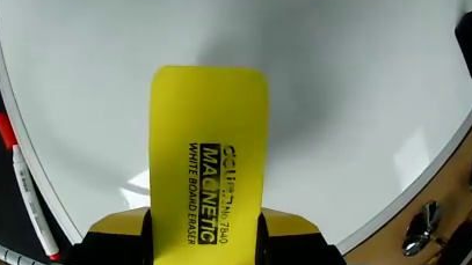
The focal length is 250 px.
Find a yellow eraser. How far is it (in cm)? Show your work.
Pixel: (207, 111)
Opposite edges: (150, 178), (262, 184)
Apparent size = √((262 - 150)² + (184 - 178)²) = 112 px
Real size ≈ 4.3 cm
Distance = focal length · real size / apparent size = 250 · 4.3 / 112 = 9.6 cm
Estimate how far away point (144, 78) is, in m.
0.180
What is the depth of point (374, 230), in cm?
17.2
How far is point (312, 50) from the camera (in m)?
0.175
